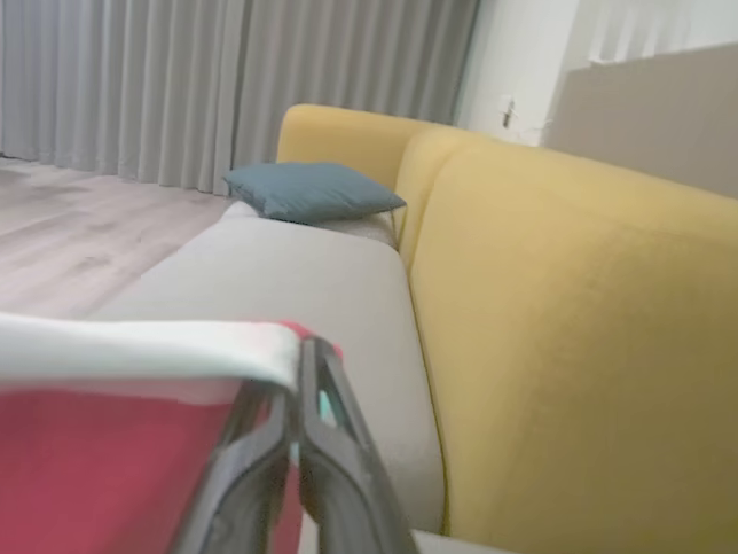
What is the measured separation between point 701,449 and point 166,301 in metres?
0.74

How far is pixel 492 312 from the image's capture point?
2.362 feet

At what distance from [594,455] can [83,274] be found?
1851 millimetres

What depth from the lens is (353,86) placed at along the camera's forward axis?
3.70 m

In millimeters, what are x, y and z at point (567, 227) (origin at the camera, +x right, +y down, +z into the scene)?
(203, -50, 623)

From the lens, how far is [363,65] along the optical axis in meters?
3.67

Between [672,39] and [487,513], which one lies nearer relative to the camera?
[487,513]

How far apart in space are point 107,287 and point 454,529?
62.37 inches

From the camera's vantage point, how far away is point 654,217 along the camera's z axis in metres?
0.57

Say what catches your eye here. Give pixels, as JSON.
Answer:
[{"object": "white band", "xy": [227, 351]}]

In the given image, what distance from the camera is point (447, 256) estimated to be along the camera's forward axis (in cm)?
109.3

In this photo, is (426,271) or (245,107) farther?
(245,107)

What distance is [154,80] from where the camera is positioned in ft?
11.88

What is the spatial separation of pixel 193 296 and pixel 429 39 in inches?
123.63

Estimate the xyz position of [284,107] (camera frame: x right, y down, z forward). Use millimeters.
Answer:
(-555, -1105, 3711)

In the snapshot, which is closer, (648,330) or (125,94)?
(648,330)

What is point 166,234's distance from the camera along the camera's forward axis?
2653mm

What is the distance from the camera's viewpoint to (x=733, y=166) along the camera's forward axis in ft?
2.91
